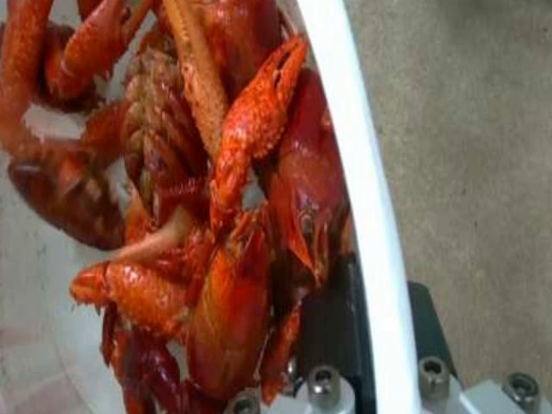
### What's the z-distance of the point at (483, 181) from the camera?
674 mm

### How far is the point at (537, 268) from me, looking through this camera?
628 mm

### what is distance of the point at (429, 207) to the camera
725 mm

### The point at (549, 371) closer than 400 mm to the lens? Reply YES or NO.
NO

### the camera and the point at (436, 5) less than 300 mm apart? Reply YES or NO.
NO

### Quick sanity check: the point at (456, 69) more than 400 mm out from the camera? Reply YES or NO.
YES

